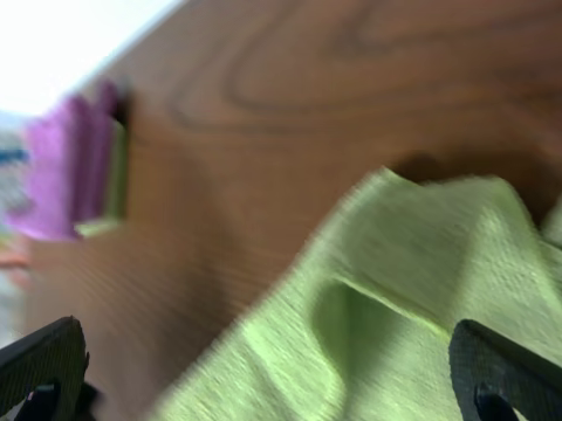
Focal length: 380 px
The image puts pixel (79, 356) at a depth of ninety-three millimetres.
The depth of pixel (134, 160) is four hundred ten millimetres.
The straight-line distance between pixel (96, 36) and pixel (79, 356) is five hundred fourteen millimetres.
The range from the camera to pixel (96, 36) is four hundred eighty-seven millimetres.
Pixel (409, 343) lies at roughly one hundred fifty-one millimetres from the camera.
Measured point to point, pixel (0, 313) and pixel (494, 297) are one thousand two hundred ninety-seven millimetres apart.
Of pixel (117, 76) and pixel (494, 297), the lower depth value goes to pixel (494, 297).
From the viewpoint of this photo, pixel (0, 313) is one thousand forty-seven millimetres away.
